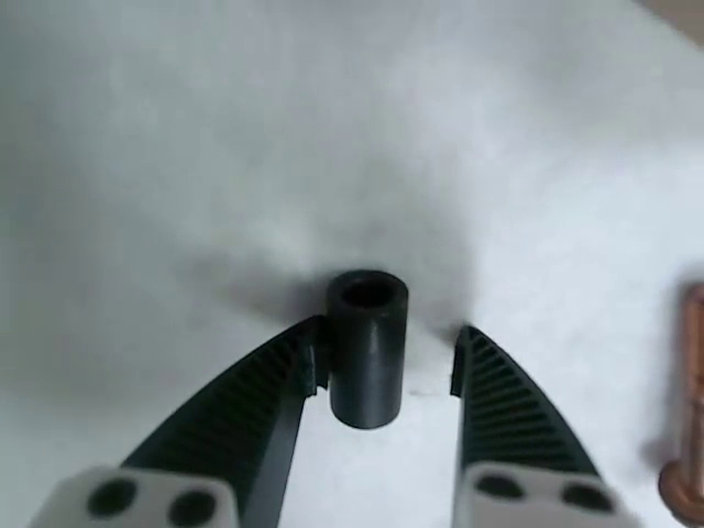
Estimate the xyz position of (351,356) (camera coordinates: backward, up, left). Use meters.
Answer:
(-0.116, -0.022, 0.002)

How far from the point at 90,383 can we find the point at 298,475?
6.8cm

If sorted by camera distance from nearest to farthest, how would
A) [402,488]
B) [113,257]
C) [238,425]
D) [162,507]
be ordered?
[162,507], [238,425], [113,257], [402,488]

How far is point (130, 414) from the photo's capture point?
0.14 m

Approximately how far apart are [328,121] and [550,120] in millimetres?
43

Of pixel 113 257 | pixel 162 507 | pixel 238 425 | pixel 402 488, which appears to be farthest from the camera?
pixel 402 488

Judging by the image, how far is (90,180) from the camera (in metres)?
0.11

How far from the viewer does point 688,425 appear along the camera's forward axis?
0.12 meters

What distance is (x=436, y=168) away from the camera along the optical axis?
101 millimetres

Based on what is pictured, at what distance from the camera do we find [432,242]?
0.11 meters

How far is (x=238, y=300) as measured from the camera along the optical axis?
0.407 feet

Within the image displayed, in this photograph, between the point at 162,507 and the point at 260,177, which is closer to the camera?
the point at 162,507

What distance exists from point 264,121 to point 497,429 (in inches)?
2.90

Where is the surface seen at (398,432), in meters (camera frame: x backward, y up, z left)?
(-0.147, -0.050, -0.011)

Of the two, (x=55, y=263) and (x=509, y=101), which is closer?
(x=509, y=101)

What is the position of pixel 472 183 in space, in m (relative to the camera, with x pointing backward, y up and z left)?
(-0.102, 0.017, -0.023)

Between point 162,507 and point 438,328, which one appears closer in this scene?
point 162,507

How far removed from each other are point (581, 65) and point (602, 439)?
0.10 m

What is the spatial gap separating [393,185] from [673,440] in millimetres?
114

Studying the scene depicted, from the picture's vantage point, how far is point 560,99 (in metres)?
0.09

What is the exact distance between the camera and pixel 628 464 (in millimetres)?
146

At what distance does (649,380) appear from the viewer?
128 millimetres

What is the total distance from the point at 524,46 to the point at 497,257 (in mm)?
44
